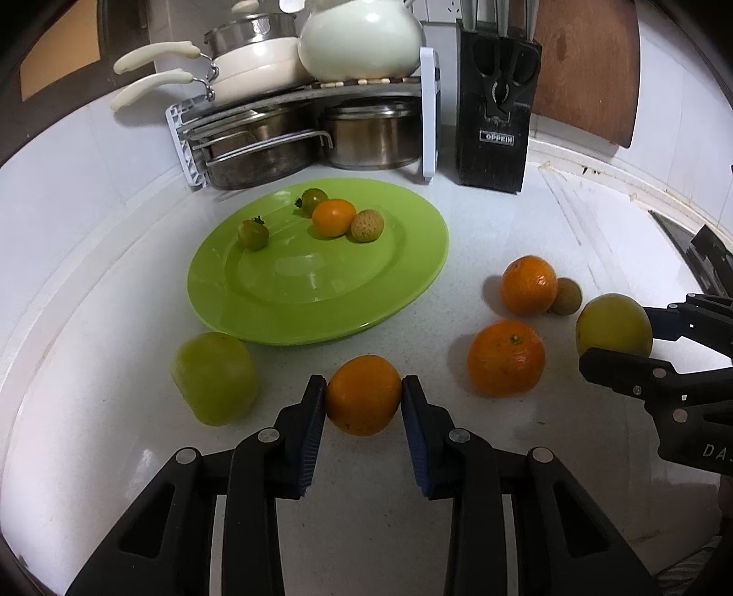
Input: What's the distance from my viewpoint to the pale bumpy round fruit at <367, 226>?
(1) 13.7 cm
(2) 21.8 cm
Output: (2)
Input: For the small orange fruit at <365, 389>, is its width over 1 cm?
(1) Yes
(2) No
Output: (1)
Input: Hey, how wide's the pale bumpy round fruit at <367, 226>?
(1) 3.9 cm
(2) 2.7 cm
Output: (2)
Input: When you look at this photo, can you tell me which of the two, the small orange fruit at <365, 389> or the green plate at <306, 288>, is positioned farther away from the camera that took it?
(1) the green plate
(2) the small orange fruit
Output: (1)
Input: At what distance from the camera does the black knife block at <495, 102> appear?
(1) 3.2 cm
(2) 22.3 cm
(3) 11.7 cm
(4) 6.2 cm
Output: (2)
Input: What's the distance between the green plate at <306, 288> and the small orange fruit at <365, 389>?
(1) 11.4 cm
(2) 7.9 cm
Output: (1)
